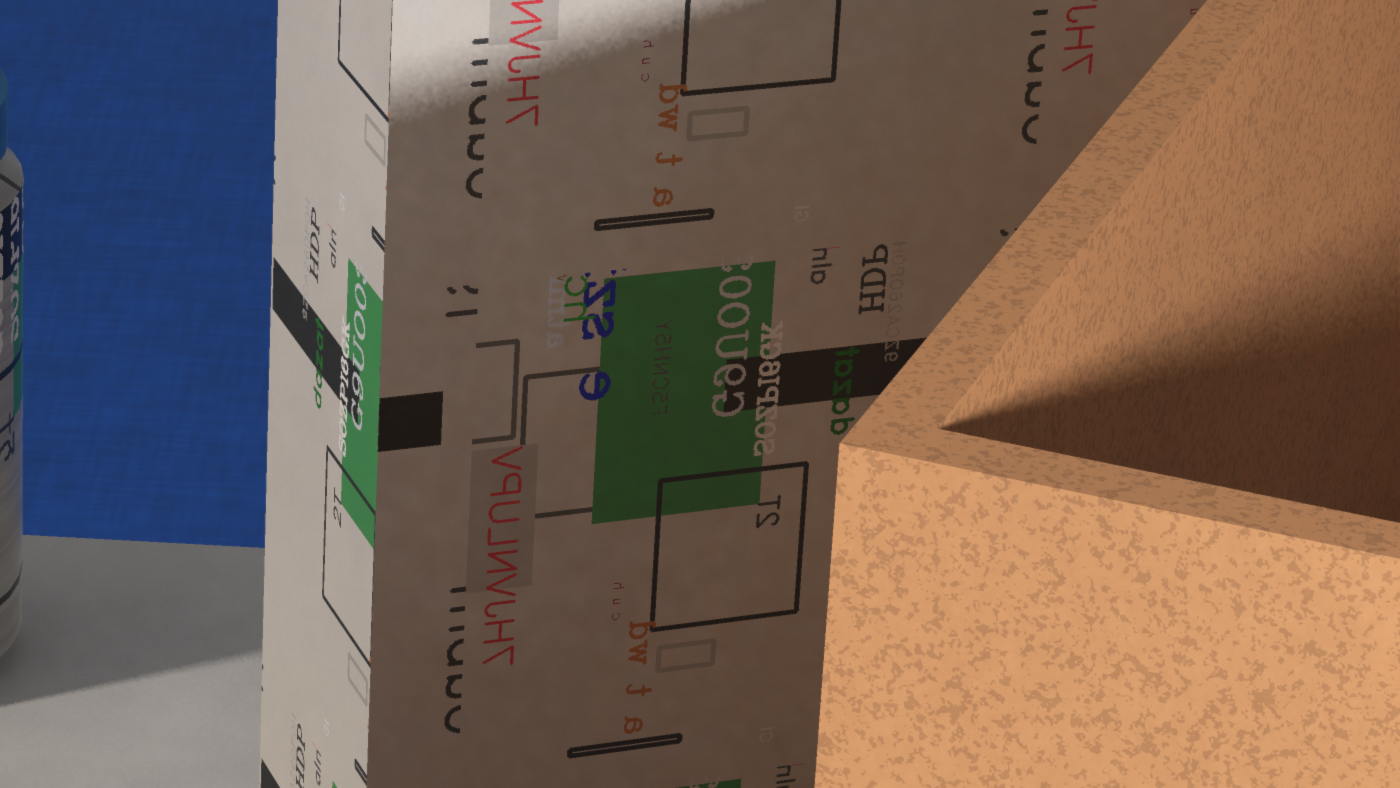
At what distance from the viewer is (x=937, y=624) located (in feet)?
2.210

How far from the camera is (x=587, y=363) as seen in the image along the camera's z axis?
89.4 centimetres

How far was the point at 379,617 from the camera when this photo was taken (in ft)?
2.952

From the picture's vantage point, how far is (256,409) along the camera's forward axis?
8.982 feet

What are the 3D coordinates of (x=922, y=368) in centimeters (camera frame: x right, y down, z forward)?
(2.8, -0.3, 69.0)

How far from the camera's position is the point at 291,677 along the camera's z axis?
94.8 cm

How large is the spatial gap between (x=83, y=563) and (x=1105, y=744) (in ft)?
1.557

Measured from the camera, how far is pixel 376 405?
2.902ft

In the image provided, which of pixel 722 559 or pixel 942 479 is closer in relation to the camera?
pixel 942 479

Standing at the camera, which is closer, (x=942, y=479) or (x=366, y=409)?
(x=942, y=479)

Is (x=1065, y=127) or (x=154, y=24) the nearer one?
(x=1065, y=127)

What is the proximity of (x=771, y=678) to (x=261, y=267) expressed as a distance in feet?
6.495

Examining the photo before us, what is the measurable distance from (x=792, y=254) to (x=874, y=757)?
22.6cm

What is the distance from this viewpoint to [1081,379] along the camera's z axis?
2.434 ft

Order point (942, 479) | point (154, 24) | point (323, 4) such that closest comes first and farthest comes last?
1. point (942, 479)
2. point (323, 4)
3. point (154, 24)

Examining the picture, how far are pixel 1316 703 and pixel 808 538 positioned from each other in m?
0.270

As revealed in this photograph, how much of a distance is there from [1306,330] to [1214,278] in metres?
0.078

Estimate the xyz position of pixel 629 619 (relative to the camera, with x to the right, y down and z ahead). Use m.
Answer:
(-0.012, 0.037, 0.917)

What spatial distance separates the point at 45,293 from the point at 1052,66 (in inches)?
78.23

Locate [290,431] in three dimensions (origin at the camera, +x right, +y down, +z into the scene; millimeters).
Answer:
(-69, 6, 932)

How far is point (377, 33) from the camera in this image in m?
0.863

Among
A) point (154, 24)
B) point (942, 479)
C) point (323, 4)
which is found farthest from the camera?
point (154, 24)

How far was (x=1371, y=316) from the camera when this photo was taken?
3.072 feet
